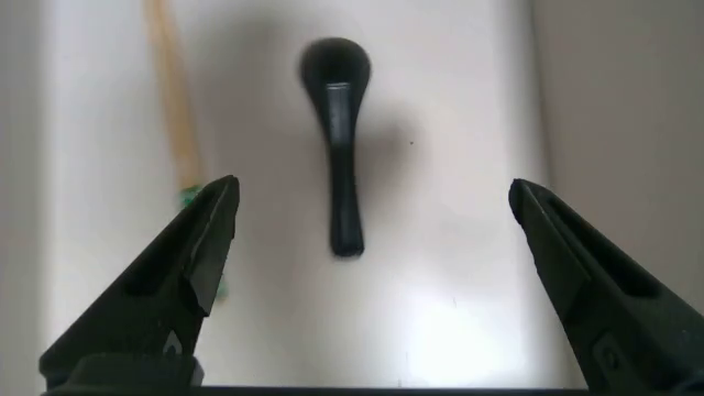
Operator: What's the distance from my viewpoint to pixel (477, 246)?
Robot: roughly 24.5 centimeters
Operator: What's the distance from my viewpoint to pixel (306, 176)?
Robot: roughly 24.2 centimeters
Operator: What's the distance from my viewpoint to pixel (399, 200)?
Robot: roughly 24.4 centimeters
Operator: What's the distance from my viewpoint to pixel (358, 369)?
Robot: roughly 23.8 centimeters
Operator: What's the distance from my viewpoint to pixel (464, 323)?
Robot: roughly 24.2 centimeters
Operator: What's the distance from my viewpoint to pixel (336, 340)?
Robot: roughly 23.8 centimeters
